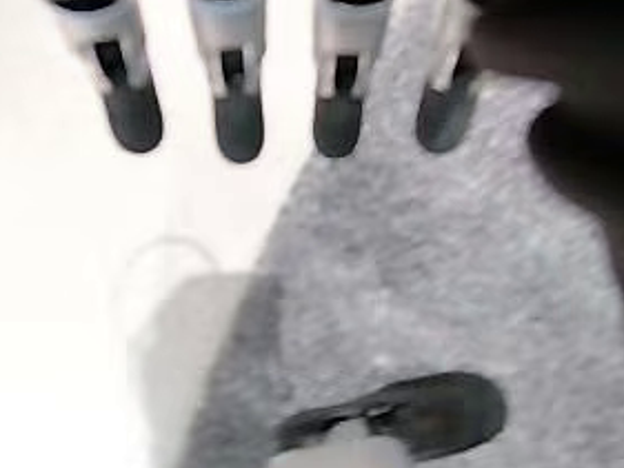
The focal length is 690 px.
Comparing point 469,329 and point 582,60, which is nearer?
point 582,60

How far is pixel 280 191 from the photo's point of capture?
645mm

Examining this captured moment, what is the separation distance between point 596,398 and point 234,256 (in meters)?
0.340

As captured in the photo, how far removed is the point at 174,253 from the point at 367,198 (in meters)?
0.185

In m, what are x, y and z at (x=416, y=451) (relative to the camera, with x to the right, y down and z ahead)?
(0.087, 0.181, 0.558)

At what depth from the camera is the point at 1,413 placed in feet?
2.002

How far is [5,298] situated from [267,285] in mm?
246

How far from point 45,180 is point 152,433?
259 millimetres

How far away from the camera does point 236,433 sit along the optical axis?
1.970ft

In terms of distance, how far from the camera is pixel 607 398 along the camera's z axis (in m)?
0.591

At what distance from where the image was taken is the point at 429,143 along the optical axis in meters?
0.186

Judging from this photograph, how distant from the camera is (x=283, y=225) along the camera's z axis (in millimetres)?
638

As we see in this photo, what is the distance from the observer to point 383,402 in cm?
56.3

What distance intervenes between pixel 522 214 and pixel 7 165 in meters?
0.481

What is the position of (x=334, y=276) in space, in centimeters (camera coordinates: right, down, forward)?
(2.0, 4.0, 62.8)

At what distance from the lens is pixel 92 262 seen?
2.086ft

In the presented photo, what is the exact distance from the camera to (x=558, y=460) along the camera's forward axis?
581 millimetres

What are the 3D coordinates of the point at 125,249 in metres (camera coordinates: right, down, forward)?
(-0.173, 0.016, 0.637)

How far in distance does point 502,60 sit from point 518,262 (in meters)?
0.575
